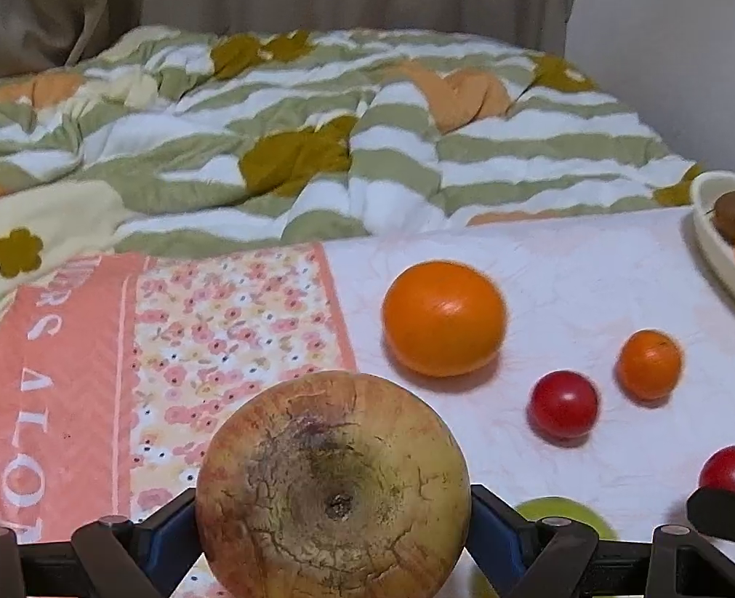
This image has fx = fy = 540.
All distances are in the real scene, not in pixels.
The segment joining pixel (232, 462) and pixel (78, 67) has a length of 115.3 cm.
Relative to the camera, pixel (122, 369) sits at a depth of 24.4 cm.
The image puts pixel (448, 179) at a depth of 74.6 cm.
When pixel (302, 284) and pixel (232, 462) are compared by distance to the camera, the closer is pixel (232, 462).
